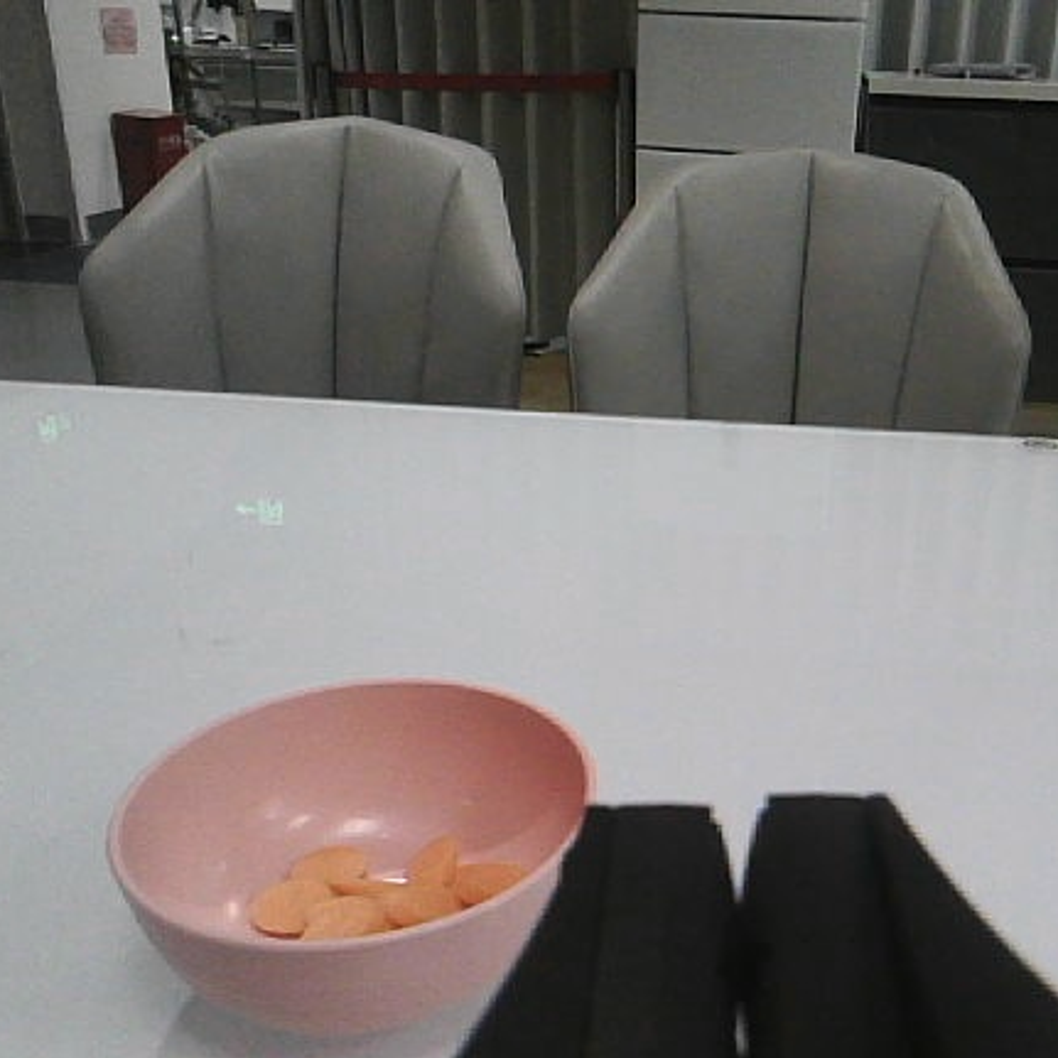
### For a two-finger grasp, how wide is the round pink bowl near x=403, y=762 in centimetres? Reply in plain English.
The breadth of the round pink bowl near x=403, y=762 is about 12.9 centimetres.

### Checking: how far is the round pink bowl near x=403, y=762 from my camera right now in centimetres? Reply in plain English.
The round pink bowl near x=403, y=762 sits 41.4 centimetres from the camera.

